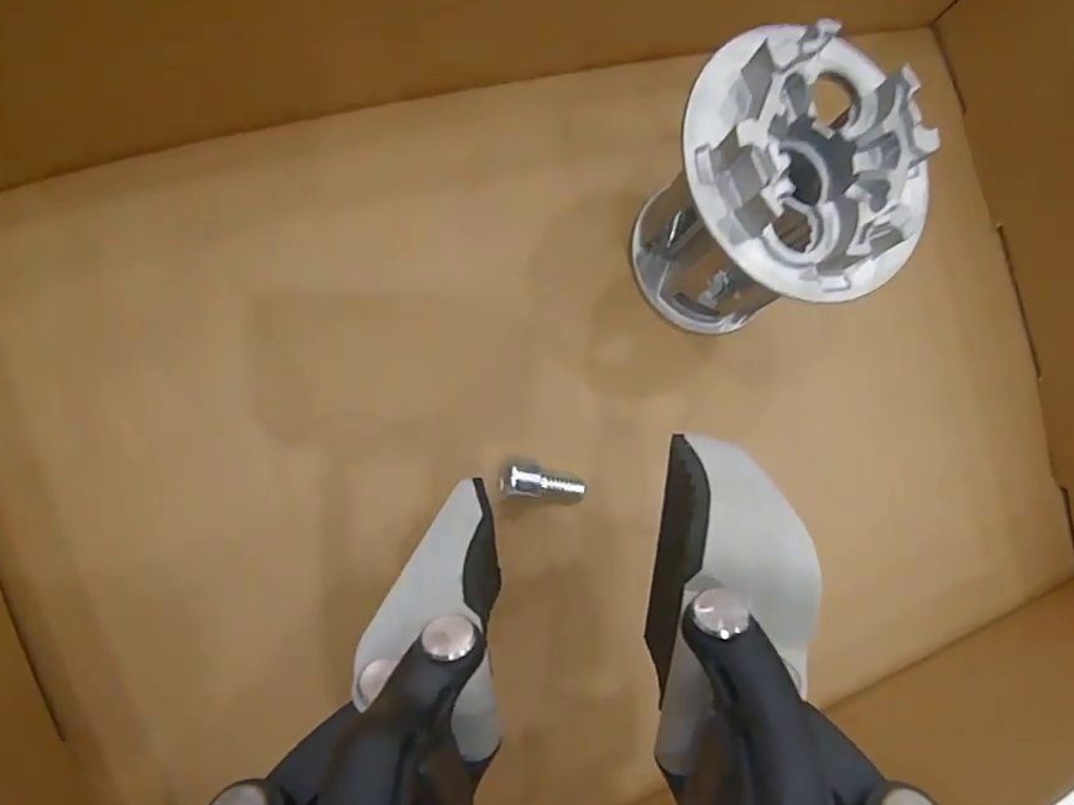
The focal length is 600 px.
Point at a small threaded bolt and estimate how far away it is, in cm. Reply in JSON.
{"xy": [522, 477], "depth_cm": 14.8}
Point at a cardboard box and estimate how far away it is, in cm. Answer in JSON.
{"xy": [170, 350], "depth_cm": 13.9}
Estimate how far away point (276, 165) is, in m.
0.145
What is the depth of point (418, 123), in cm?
15.3
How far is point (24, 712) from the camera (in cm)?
12.0
